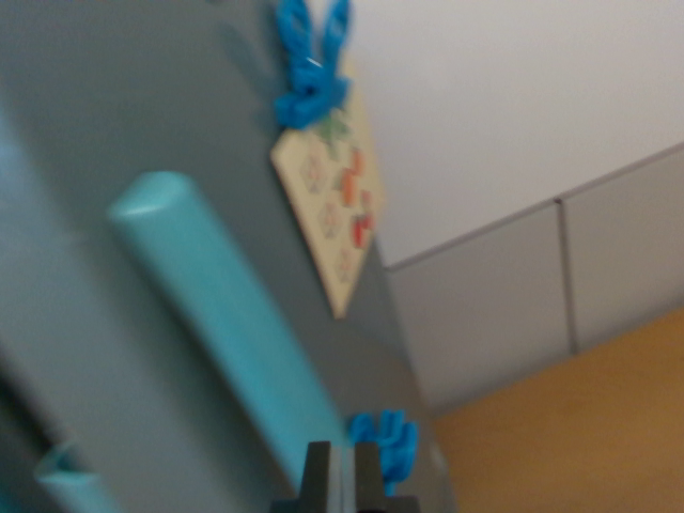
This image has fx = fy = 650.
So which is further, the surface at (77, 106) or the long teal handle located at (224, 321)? the long teal handle located at (224, 321)
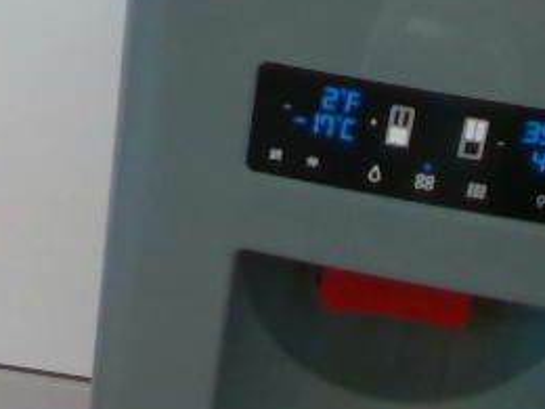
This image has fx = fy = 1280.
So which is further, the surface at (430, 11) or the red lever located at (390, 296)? the red lever located at (390, 296)
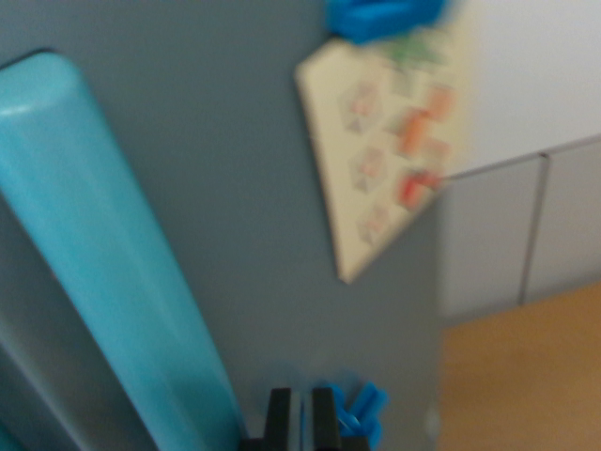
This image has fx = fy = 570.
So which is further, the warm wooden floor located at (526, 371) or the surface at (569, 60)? the warm wooden floor located at (526, 371)
